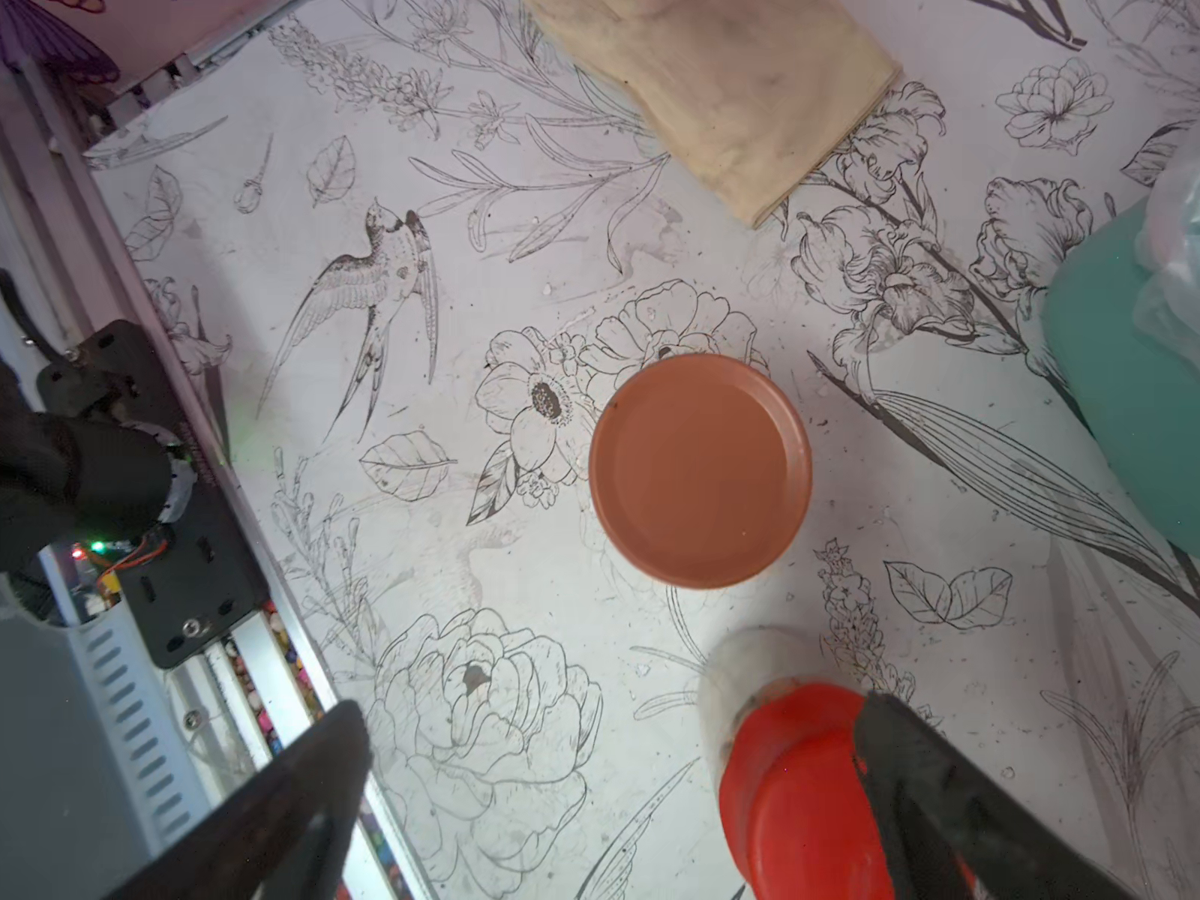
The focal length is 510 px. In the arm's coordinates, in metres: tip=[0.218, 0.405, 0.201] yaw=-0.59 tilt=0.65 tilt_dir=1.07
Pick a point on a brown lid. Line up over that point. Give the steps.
Brown lid: pixel (699, 476)
Where the gripper would land: (641, 603)
Offset right in the image ≈ 0.025 m
Offset up in the image ≈ 0.055 m
Image right, in the arm's axes = (cos(yaw), sin(yaw)) = (cos(-0.59), sin(-0.59)) = (0.831, -0.556)
Image up, in the arm's axes = (-sin(yaw), cos(yaw)) = (0.556, 0.831)
Move = offset right × image right + offset up × image up = 0.025 × (0.831, -0.556) + 0.055 × (0.556, 0.831) = (0.051, 0.032) m
Goal = tip + move = (0.218, 0.405) + (0.051, 0.032) = (0.269, 0.437) m
Distance to move = √(0.051² + 0.032²) = 0.060 m
Lined up already (within 0.02 m)? 0.060 ≥ 0.02, so no
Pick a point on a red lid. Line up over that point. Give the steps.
Red lid: pixel (799, 823)
Where the gripper would land: (641, 603)
Offset right in the image ≈ 0.049 m
Offset up in the image ≈ -0.043 m
Image right, in the arm's axes = (cos(yaw), sin(yaw)) = (cos(-0.59), sin(-0.59)) = (0.831, -0.556)
Image up, in the arm's axes = (-sin(yaw), cos(yaw)) = (0.556, 0.831)
Move = offset right × image right + offset up × image up = 0.049 × (0.831, -0.556) + (-0.043) × (0.556, 0.831) = (0.017, -0.063) m
Goal = tip + move = (0.218, 0.405) + (0.017, -0.063) = (0.235, 0.342) m
Distance to move = √(0.017² + (-0.063)²) = 0.065 m
Lined up already (within 0.02 m)? 0.065 ≥ 0.02, so no
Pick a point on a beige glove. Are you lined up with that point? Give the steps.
Beige glove: pixel (749, 79)
Where the gripper would land: (641, 603)
Offset right in the image ≈ 0.070 m
Offset up in the image ≈ 0.297 m
Image right, in the arm's axes = (cos(yaw), sin(yaw)) = (cos(-0.59), sin(-0.59)) = (0.831, -0.556)
Image up, in the arm's axes = (-sin(yaw), cos(yaw)) = (0.556, 0.831)
Move = offset right × image right + offset up × image up = 0.070 × (0.831, -0.556) + 0.297 × (0.556, 0.831) = (0.223, 0.208) m
Goal = tip + move = (0.218, 0.405) + (0.223, 0.208) = (0.441, 0.613) m
Distance to move = √(0.223² + 0.208²) = 0.305 m
Lined up (within 0.02 m)? 0.305 ≥ 0.02, so no
